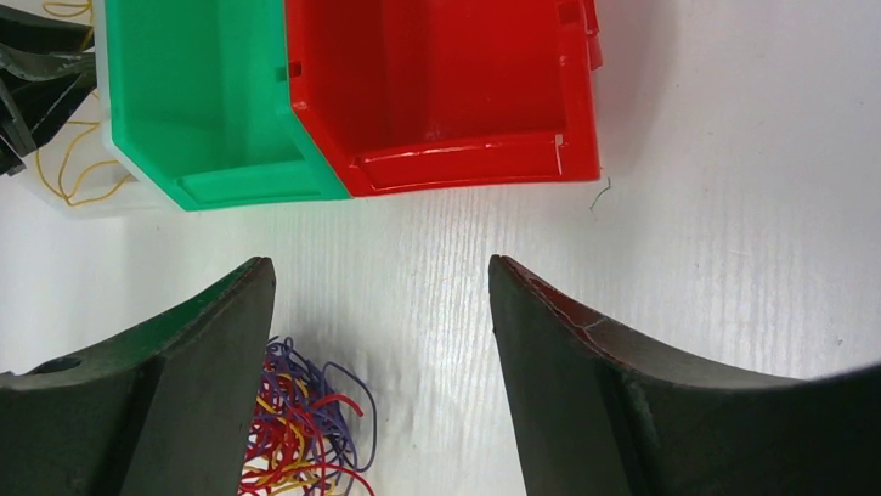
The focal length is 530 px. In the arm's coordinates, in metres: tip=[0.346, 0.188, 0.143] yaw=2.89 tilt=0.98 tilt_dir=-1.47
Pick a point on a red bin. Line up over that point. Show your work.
Red bin: pixel (441, 18)
Spot straight below the gripper: (501, 239)
Offset right in the picture ≈ -0.030 m
Offset up in the picture ≈ 0.116 m
Picture right, in the arm's axes = (cos(yaw), sin(yaw)) = (cos(2.89), sin(2.89)) = (-0.969, 0.249)
Picture up, in the arm's axes = (-sin(yaw), cos(yaw)) = (-0.249, -0.969)
Move = offset right × picture right + offset up × picture up = -0.030 × (-0.969, 0.249) + 0.116 × (-0.249, -0.969) = (0.000, -0.120) m
Target = tip + move = (0.346, 0.188) + (0.000, -0.120) = (0.346, 0.068) m
Length of the move = √(0.000² + (-0.120)²) = 0.120 m
Lined up before the move (within 0.02 m)? 0.120 ≥ 0.02, so no
